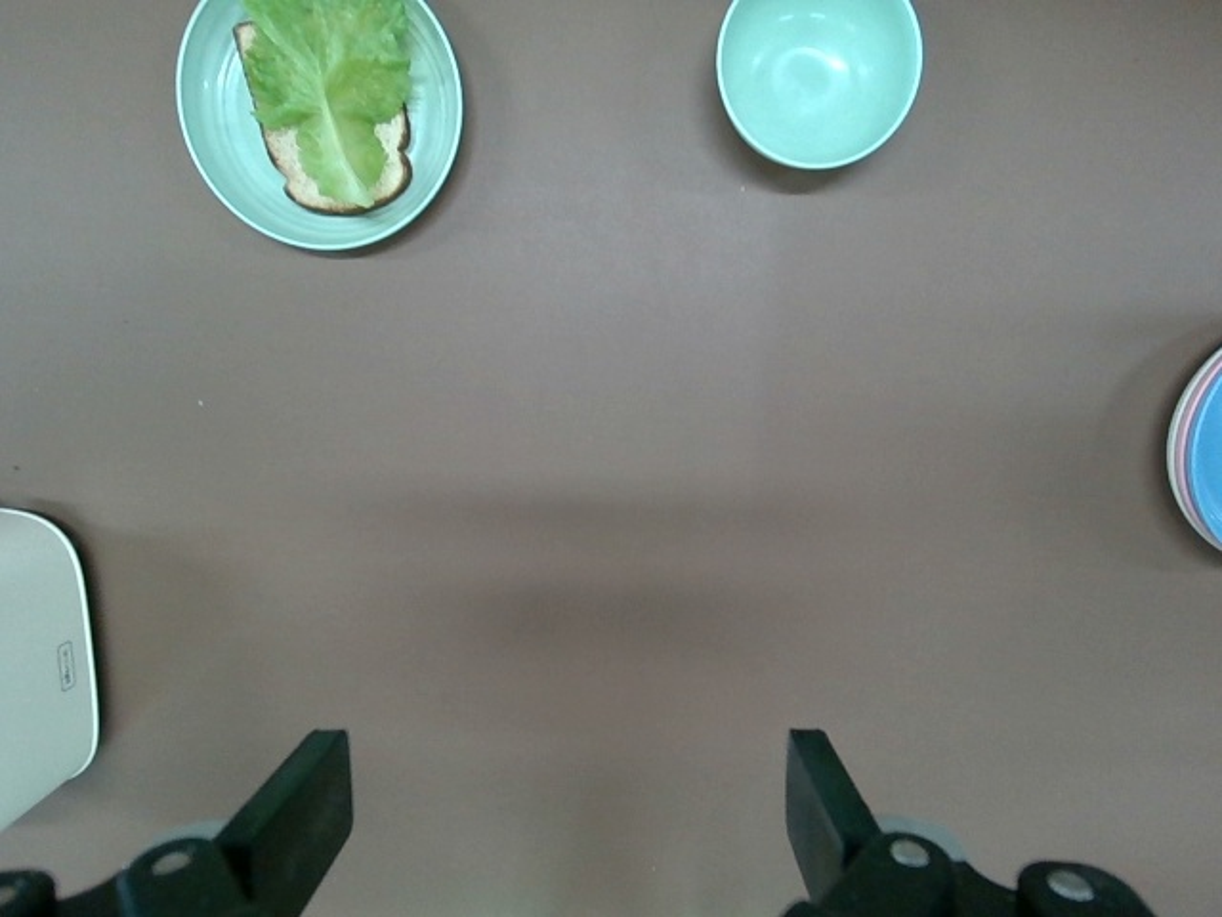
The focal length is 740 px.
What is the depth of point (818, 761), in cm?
13.2
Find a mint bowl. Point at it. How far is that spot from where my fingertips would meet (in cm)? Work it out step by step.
Where the fingertips would meet: pixel (570, 746), depth ≈ 16.4 cm
Mint bowl: pixel (816, 77), depth ≈ 52.4 cm
Ahead = object depth - fingertip depth = 52.4 - 16.4 = 36.0 cm
Right of the fingertips ≈ 15.3 cm
Down from the fingertips ≈ -34.0 cm
Straight-line distance = √(ahead² + right² + down²) = √(36.0² + 15.3² + (-34.0)²) = 51.8 cm
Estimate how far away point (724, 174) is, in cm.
54.3
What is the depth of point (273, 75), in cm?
50.9
